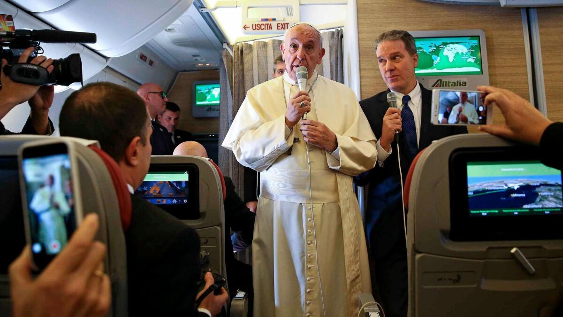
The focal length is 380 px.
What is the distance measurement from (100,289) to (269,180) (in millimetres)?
1708

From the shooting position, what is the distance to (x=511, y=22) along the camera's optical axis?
10.6ft

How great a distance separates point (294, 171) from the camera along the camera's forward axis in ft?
7.70

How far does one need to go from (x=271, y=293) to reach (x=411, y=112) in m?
1.47

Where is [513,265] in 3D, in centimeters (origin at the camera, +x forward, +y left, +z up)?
(130, -79, -36)

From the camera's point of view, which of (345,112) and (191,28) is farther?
(191,28)

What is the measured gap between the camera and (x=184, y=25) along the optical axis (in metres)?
4.73

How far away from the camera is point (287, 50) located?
8.48 feet

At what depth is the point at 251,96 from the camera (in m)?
2.64

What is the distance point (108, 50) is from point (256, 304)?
297cm

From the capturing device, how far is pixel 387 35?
264 cm

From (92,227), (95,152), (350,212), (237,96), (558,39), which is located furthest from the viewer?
(237,96)

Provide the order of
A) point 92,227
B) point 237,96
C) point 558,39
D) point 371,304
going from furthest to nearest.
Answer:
point 237,96, point 558,39, point 371,304, point 92,227

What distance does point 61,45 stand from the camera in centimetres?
340

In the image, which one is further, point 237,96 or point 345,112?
point 237,96

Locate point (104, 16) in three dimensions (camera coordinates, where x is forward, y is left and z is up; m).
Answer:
(3.26, 1.50, 1.21)

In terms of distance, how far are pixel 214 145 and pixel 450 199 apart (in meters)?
5.52

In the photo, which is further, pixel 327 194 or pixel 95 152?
pixel 327 194

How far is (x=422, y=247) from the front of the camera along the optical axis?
1.29m

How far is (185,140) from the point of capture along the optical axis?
5.84m

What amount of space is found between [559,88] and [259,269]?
2.83 meters

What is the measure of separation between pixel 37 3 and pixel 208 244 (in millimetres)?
2268

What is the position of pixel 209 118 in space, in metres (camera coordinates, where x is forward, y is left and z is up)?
(6.90, 1.30, 0.72)
